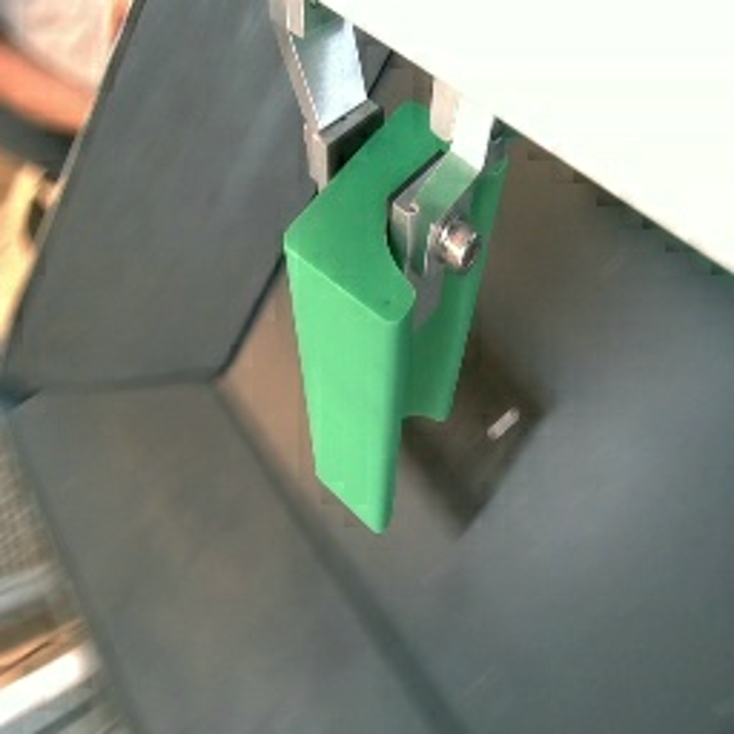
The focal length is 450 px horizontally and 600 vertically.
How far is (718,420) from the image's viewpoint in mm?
329

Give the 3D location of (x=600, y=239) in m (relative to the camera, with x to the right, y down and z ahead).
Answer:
(0.200, -0.079, 0.367)

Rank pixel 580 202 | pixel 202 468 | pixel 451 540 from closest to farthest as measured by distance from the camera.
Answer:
pixel 580 202
pixel 451 540
pixel 202 468

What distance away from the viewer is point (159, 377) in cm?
52.5

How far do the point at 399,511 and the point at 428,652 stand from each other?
0.329ft

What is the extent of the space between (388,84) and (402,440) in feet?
0.888

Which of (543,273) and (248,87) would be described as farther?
(248,87)

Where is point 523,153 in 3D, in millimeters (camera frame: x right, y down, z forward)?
(146, -143, 396)

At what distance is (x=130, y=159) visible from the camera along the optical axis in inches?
17.61

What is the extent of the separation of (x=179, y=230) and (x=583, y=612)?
470mm

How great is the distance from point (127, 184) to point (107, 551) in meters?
0.277

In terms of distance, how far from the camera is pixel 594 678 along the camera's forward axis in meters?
0.357

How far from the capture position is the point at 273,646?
0.416 m

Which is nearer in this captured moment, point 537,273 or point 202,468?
point 537,273

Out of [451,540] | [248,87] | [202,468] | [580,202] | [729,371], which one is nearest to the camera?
[729,371]

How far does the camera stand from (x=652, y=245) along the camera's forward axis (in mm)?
351

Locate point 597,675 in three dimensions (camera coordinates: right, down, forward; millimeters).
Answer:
(192, 186, 356)

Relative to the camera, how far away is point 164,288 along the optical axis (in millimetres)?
493

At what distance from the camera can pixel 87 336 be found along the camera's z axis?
0.498 meters

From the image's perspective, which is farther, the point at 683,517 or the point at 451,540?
the point at 451,540

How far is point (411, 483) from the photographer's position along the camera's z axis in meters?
0.430

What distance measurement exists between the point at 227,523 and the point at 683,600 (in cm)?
40.2

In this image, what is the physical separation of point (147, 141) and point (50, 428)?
257mm
